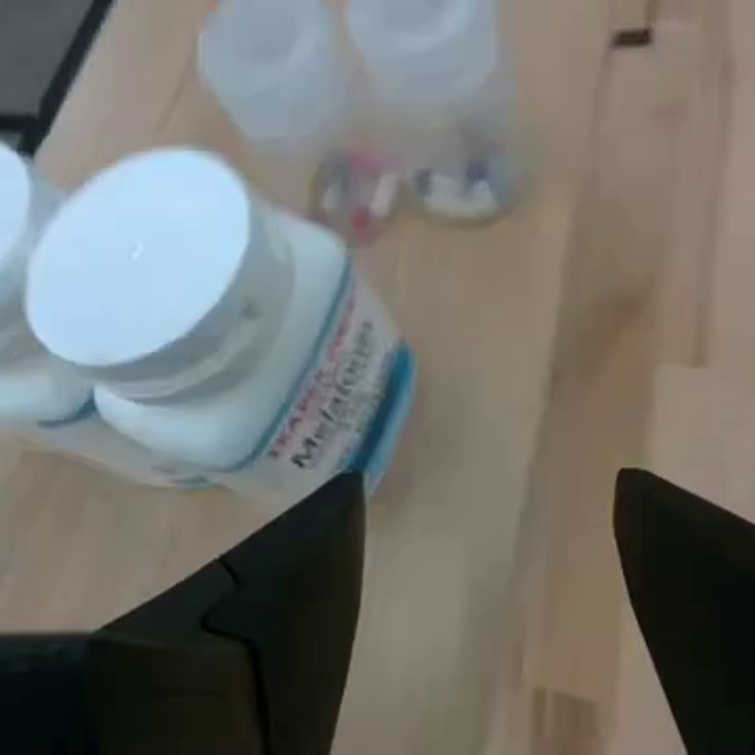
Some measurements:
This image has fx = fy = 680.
Estimate the physical length of the white bottle at [202, 300] from the picture. Reply in plain English.
close to 8.5 cm

gripper aperture needed for the white bottle at [202, 300]? Reply in plain English.
Best guess: 4.7 cm.

the depth at the white bottle at [202, 300]? Reply in plain English.
Around 9.7 cm.

How much distance separates the camera from the translucent bottle at [267, 51]? Reply in plain English.
The camera is 15.6 cm from the translucent bottle at [267, 51].

